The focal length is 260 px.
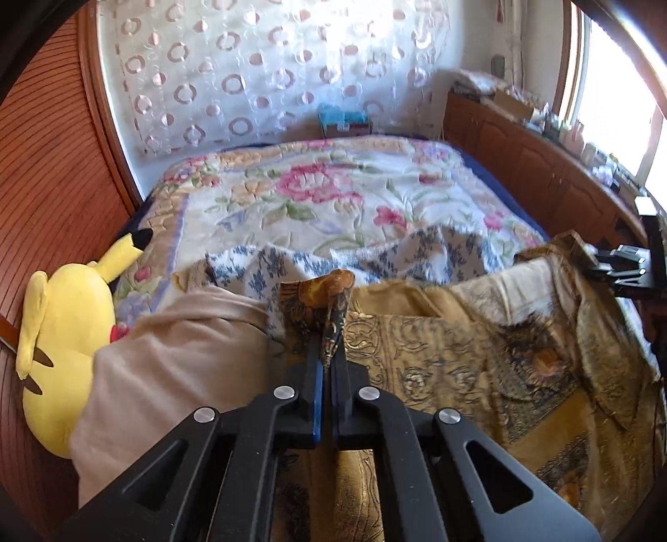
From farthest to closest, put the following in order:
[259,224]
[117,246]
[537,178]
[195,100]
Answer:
[195,100], [537,178], [259,224], [117,246]

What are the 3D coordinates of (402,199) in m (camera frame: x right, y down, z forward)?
(0.232, -0.250, 0.743)

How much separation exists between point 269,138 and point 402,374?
1.769 meters

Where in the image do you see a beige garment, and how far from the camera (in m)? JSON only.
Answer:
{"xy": [167, 355], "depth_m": 0.127}

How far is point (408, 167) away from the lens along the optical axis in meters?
0.897

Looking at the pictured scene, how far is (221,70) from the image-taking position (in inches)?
42.34

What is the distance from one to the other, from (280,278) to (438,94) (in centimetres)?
194.4

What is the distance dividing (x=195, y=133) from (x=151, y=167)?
1.386ft

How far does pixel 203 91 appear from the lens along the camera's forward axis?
1143 millimetres

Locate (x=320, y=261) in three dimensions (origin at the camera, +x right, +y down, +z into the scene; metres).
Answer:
(-0.011, -0.034, 0.452)

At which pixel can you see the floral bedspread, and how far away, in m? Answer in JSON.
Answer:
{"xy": [317, 196], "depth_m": 0.744}

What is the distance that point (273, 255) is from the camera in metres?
0.439

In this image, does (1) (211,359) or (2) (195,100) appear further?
(2) (195,100)

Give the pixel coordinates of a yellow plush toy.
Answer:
[63,334]

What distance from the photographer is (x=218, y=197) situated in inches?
29.41

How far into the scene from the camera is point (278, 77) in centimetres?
121.8

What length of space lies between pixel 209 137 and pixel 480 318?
181.0cm

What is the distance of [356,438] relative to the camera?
2.57 inches

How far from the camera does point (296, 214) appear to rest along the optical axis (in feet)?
2.233

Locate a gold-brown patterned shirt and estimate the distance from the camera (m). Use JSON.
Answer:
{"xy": [450, 355], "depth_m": 0.154}
